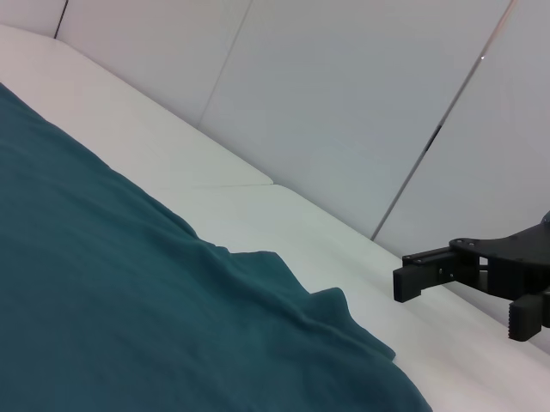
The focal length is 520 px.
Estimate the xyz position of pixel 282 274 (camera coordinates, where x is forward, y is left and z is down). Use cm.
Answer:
(54.2, -1.3, 6.7)

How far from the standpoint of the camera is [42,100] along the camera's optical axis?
2.312 ft

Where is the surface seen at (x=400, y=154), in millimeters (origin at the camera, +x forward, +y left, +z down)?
(821, -206, -87)

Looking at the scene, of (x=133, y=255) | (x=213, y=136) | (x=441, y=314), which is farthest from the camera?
(x=213, y=136)

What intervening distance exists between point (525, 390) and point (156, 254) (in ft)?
1.425

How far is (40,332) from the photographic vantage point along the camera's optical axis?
310 mm

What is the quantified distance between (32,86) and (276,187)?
0.391 metres

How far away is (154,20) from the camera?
3.283ft

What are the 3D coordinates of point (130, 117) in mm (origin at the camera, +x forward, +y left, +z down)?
(836, 221, -147)

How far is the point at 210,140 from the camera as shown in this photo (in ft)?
3.124

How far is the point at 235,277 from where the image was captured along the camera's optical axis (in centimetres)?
46.7

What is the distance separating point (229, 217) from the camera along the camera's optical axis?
2.078 ft

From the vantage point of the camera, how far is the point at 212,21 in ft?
3.100

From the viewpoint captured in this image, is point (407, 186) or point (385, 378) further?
point (407, 186)

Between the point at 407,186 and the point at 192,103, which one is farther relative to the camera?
the point at 192,103

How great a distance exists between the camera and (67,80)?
85.4 centimetres

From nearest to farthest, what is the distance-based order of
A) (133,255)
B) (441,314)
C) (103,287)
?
(103,287), (133,255), (441,314)

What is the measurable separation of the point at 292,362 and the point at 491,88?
21.49 inches

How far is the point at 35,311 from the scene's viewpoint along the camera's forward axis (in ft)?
1.067

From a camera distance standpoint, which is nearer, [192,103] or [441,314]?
[441,314]

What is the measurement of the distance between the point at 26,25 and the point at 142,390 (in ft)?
3.117

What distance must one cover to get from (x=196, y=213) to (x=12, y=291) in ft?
0.923

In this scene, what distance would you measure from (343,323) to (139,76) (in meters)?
0.730
